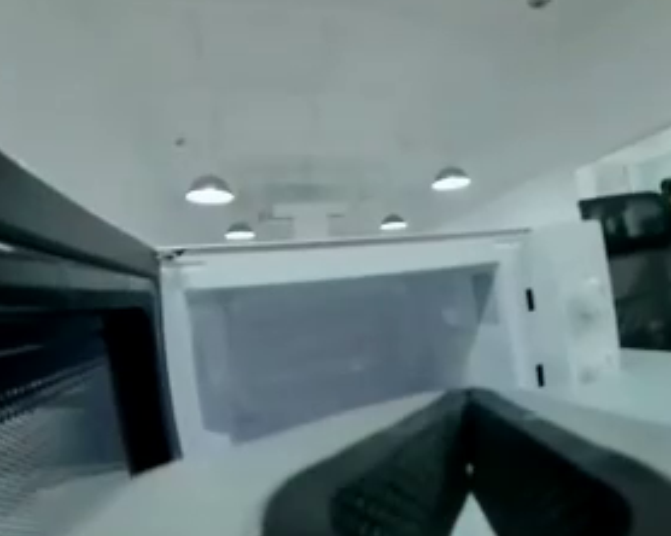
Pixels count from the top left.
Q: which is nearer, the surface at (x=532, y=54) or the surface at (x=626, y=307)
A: the surface at (x=626, y=307)
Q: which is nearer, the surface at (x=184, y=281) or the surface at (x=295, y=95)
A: the surface at (x=184, y=281)
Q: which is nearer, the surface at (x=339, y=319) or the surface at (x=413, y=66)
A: the surface at (x=339, y=319)
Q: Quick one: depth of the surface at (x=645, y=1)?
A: 193 centimetres
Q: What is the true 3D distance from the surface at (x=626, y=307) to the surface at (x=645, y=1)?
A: 335 centimetres
